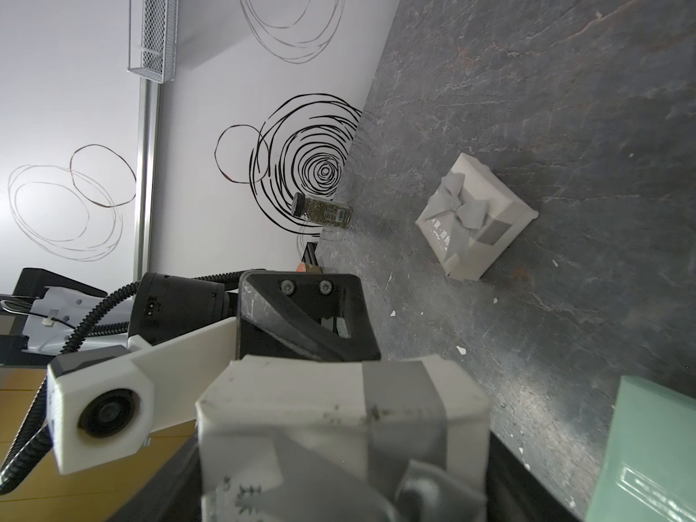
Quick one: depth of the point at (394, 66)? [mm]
From where the picture was taken, the point at (394, 66) is about 494 mm away.
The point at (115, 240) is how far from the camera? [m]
The point at (115, 240) lies at roughly 0.657 m from the camera.
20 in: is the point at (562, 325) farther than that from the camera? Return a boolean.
false
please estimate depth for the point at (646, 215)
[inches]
The point at (646, 215) is at a depth of 6.6 in.
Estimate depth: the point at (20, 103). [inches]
The distance between the lens and the point at (20, 103) is 20.0 in.
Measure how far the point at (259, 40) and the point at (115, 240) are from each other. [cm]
The actual distance between the point at (259, 40) and the point at (115, 240) is close to 51.5 cm.
